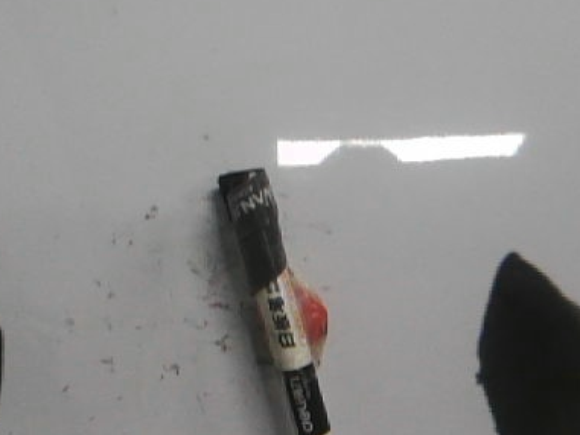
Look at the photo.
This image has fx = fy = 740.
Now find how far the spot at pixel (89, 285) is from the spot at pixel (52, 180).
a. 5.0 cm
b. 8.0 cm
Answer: a.
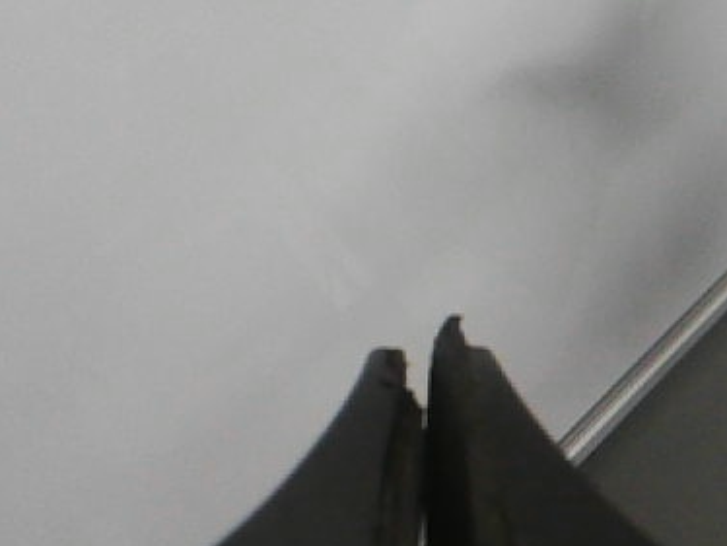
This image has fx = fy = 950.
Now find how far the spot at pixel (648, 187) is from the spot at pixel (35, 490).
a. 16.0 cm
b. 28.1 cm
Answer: b.
